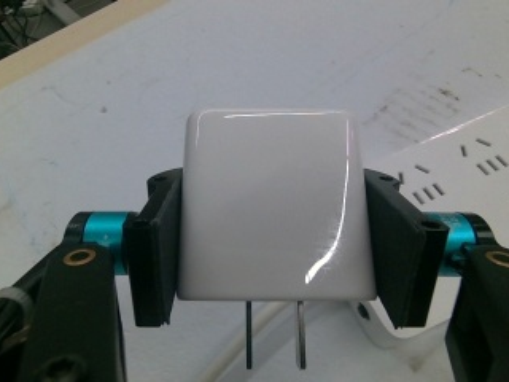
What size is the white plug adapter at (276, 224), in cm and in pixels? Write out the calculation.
Physical size ~ 4.4 cm
Opposite edges: (276, 110), (276, 300)
Apparent size = 300 - 110 = 190 px
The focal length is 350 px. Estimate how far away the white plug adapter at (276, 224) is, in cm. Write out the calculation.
Distance = focal length * physical size / apparent size = 350 * 4.4 / 190 = 8.1 cm
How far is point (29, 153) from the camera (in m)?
0.269
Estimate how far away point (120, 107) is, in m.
0.284
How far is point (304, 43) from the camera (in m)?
0.301
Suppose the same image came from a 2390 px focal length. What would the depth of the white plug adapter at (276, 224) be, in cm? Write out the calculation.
Distance = focal length * physical size / apparent size = 2390 * 4.4 / 190 = 55.3 cm
